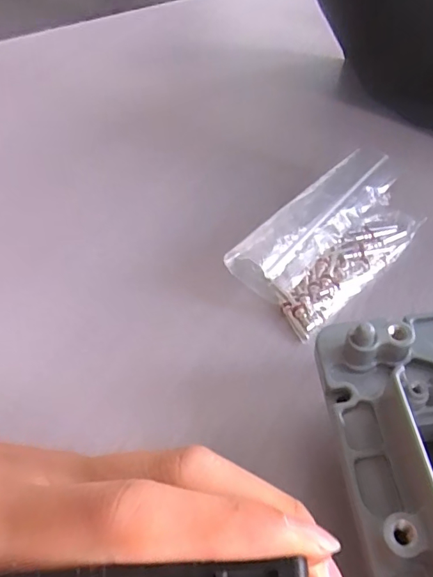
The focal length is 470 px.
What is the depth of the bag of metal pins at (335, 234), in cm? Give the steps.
Opposite edges: (244, 285), (388, 157)
Physical size ≈ 9.9 cm
Size in the image = √((388 − 244)² + (285 − 157)²) = 193 px
Depth = focal length × physical size ÷ size in the image = 470 × 9.9 ÷ 193 = 24.1 cm
